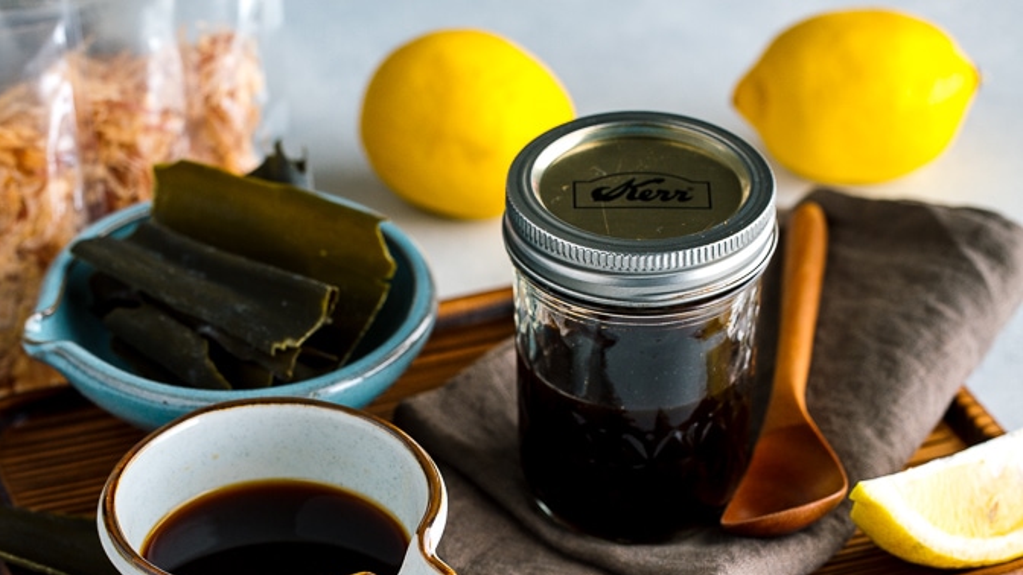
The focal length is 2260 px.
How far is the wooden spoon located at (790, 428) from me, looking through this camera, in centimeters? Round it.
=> Approx. 69 cm.
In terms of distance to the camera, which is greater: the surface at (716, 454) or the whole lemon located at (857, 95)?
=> The whole lemon located at (857, 95).
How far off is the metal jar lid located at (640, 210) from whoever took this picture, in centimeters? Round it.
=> Approx. 62 cm.
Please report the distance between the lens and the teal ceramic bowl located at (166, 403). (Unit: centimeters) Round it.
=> Approx. 66 cm.
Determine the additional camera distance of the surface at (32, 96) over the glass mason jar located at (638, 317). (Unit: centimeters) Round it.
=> Approx. 14 cm.
